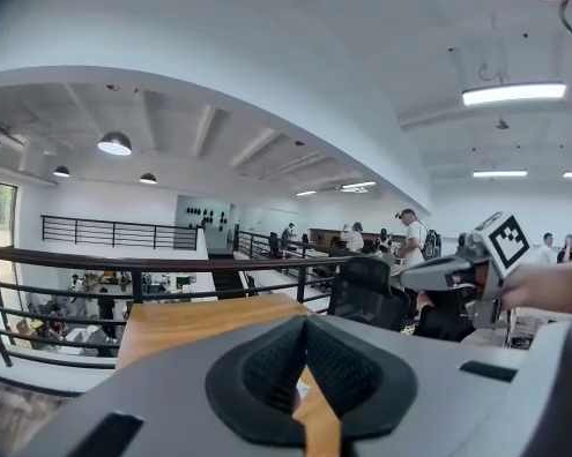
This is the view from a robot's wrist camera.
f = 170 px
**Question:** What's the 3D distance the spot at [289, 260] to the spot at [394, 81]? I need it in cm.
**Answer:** Estimated: 313 cm.

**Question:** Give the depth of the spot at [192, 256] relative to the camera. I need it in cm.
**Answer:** I'd say 562 cm.

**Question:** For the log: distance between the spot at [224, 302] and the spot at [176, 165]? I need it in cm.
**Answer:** It's about 603 cm.

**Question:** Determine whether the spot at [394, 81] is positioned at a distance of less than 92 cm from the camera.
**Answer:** No

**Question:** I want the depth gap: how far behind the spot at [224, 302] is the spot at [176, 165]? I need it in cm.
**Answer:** My estimate is 430 cm.

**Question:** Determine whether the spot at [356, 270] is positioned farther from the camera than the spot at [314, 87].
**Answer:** No

